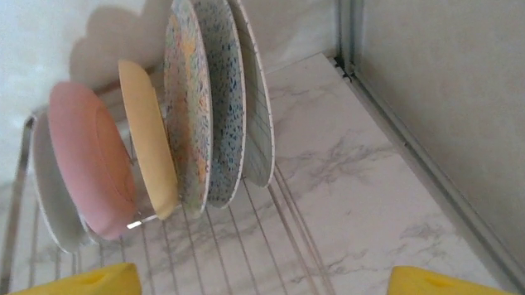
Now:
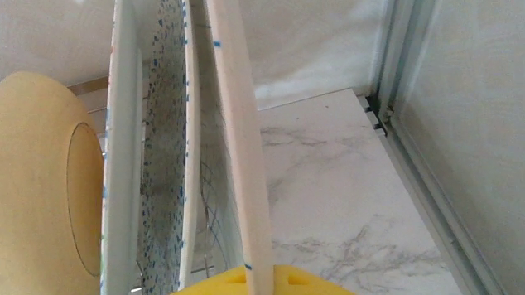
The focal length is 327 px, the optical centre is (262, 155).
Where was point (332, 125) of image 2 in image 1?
[311, 79]
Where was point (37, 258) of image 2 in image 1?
[157, 149]
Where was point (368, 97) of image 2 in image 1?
[335, 57]
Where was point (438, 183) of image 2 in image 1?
[391, 107]
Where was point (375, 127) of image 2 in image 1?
[342, 76]
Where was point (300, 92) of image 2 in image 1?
[285, 60]
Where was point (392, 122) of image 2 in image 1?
[355, 73]
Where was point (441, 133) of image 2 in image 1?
[386, 70]
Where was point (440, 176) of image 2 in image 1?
[392, 102]
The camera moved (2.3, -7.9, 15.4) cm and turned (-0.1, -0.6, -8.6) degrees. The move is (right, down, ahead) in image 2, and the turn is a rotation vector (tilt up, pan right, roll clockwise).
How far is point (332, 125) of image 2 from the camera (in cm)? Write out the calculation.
Match in image 1: (311, 79)
Lens distortion: small
Without the rotation = (311, 79) rotated by (0.1, 0.6, 8.6) degrees = (325, 87)
Disparity in y = 87 − 125 = -38 px
Pixels from centre = 87 − 155 = -68 px
Depth = (focal length × move down − pixels from centre × move ahead) ÷ disparity = (327 × (-7.9) − (-68) × 15.4) ÷ (-38) = (-2583.3 − (-1047.2)) ÷ (-38) = -1536.1 ÷ (-38) = 40.4 cm
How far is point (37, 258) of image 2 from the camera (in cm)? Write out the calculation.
Match in image 1: (157, 149)
Lens distortion: small
Without the rotation = (157, 149) rotated by (0.1, 0.6, 8.6) degrees = (163, 133)
Disparity in x = 163 − 37 = 126 px
Pixels from centre = 163 − 262 = -99 px
Depth = (focal length × move right − pixels from centre × move ahead) ÷ disparity = (327 × 2.3 − (-99) × 15.4) ÷ 126 = (752.1 − (-1524.6)) ÷ 126 = 2276.7 ÷ 126 = 18.1 cm
